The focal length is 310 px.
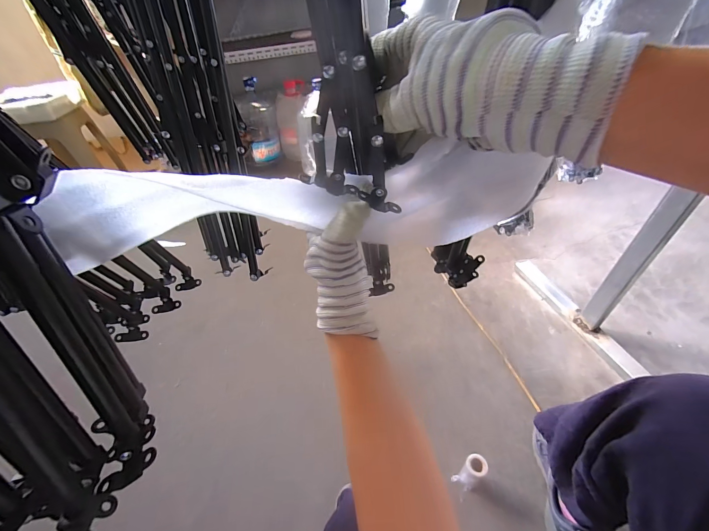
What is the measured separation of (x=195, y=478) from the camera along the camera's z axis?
0.679 meters

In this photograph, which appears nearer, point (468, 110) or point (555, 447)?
point (468, 110)

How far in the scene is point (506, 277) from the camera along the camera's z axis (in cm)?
112.8

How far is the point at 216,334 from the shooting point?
1.002 metres

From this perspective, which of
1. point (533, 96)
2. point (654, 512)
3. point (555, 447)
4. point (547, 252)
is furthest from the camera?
point (547, 252)

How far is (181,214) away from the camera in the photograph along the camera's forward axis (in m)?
0.275

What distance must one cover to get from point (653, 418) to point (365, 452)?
34.5cm

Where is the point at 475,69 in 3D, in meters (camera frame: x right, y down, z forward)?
(0.050, -0.082, 0.130)

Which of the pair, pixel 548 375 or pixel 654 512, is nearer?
pixel 654 512

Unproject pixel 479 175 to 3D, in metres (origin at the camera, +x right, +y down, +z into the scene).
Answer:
(0.098, -0.070, 0.241)

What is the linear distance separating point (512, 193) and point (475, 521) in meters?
0.696

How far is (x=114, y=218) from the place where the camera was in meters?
0.238

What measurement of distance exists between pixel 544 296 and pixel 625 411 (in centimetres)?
72.0

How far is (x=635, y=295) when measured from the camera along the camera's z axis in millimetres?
1019

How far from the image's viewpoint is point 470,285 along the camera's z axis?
3.705ft

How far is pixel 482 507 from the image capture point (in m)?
0.636

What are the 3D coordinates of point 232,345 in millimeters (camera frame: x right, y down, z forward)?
(-402, 266, 1028)

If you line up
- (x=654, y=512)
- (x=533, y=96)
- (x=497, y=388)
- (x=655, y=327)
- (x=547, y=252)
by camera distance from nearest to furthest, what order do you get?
1. (x=533, y=96)
2. (x=654, y=512)
3. (x=497, y=388)
4. (x=655, y=327)
5. (x=547, y=252)

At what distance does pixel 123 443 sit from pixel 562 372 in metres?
0.986

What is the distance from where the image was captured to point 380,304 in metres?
1.015

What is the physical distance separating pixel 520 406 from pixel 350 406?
0.717 metres

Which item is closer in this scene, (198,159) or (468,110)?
(468,110)

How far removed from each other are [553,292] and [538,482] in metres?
0.577
